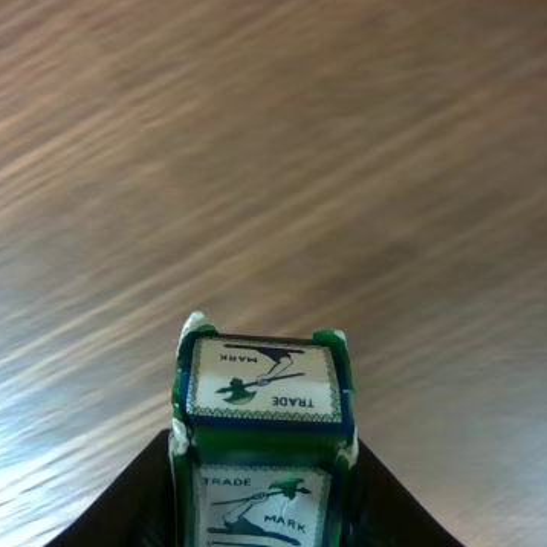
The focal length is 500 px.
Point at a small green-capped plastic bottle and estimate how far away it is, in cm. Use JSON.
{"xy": [265, 437], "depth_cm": 7.3}
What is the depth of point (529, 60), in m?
0.130
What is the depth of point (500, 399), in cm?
12.8
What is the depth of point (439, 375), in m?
0.129
